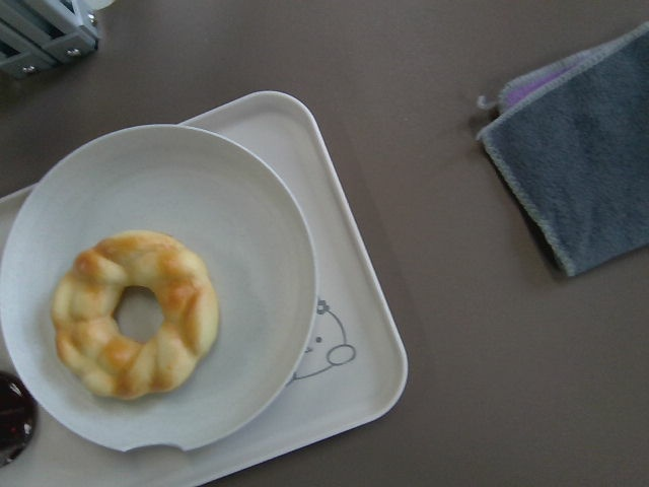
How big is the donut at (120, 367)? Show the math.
True size ~ 10.2 cm
Edge pixels: (56, 331), (216, 296)
Apparent size = sqrt((216 - 56)**2 + (331 - 296)**2) = 164 px
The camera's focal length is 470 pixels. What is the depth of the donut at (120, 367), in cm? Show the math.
Depth = focal length * true size / apparent size = 470 * 10.2 / 164 = 29.2 cm
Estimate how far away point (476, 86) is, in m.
0.304
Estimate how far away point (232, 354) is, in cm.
29.8
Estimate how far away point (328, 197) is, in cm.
30.6
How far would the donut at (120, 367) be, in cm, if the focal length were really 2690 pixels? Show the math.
Depth = focal length * true size / apparent size = 2690 * 10.2 / 164 = 167.3 cm
